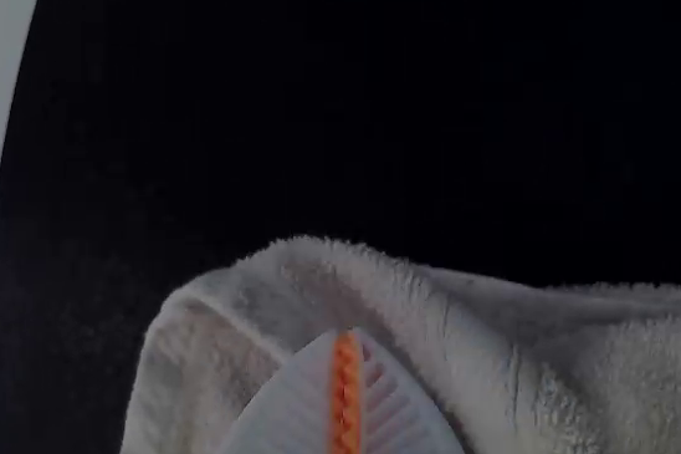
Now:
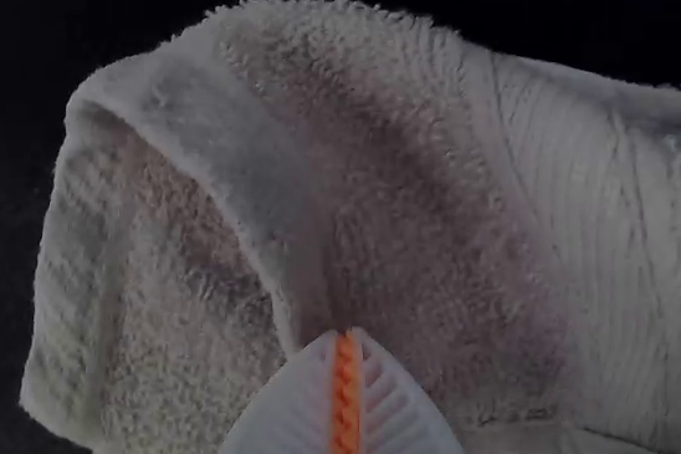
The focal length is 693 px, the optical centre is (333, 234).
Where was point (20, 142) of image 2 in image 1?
[81, 275]
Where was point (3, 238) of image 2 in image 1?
[69, 354]
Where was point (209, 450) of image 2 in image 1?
out of view
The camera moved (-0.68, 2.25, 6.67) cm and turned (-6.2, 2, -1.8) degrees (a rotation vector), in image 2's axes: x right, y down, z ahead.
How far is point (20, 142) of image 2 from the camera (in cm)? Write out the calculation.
In image 1: (81, 275)
Lens distortion: too large to triangulate
Depth by eye ≈ 28.2 cm
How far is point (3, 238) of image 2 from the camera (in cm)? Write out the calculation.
In image 1: (69, 354)
Lens distortion: too large to triangulate
Depth by eye ≈ 28.8 cm
